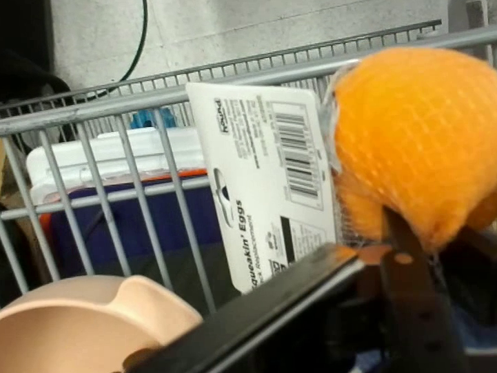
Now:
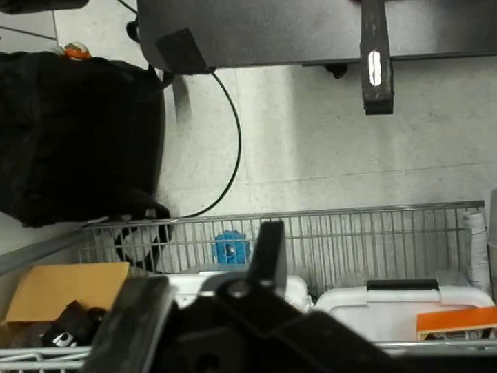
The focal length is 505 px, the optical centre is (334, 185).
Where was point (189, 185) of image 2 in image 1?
[92, 56]
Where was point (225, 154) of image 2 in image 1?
[129, 11]
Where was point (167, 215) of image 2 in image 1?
[66, 90]
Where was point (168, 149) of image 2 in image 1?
[58, 14]
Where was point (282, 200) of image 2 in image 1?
[207, 62]
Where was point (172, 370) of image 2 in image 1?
on the gripper
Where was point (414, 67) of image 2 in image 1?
out of view
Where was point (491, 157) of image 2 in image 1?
out of view
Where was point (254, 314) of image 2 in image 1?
on the gripper
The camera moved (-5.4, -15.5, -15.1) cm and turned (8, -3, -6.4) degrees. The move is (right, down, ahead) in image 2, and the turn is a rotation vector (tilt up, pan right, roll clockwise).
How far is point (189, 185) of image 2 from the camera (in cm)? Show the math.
Same point in image 1: (92, 56)
Lens distortion: small
Without the rotation = (92, 56) rotated by (-8, 3, 6.4) degrees = (141, 108)
Disparity in y = 108 - 185 = -77 px
Pixels from centre = 108 - 185 = -77 px
Depth = (focal length * move down - pixels from centre * move ahead) / disparity = (505 * (-15.5) - (-77) * (-15.1)) / (-77) = (-7827.5 - 1162.7) / (-77) = -8990.2 / (-77) = 116.8 cm
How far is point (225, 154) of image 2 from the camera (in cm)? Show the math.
Same point in image 1: (129, 11)
Lens distortion: small
Without the rotation = (129, 11) rotated by (-8, 3, 6.4) degrees = (182, 70)
Disparity in y = 70 - 154 = -84 px
Pixels from centre = 70 - 185 = -115 px
Depth = (focal length * move down - pixels from centre * move ahead) / disparity = (505 * (-15.5) - (-115) * (-15.1)) / (-84) = (-7827.5 - 1736.5) / (-84) = -9564 / (-84) = 113.9 cm
